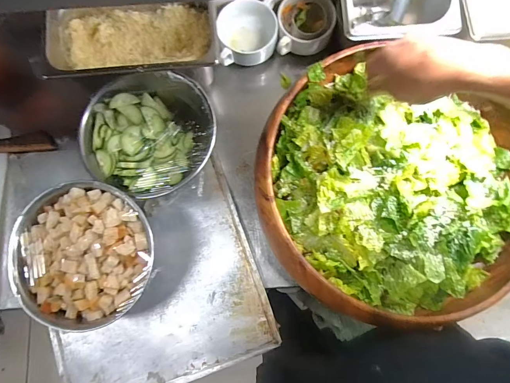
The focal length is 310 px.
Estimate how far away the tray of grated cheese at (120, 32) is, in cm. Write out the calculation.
Endpoints: (44, 44), (214, 35)
Actual size ~ 27.4 cm
Apparent size = sqrt((214 - 44)**2 + (44 - 35)**2) = 170 px
Depth = focal length * actual size / apparent size = 310 * 27.4 / 170 = 50.0 cm
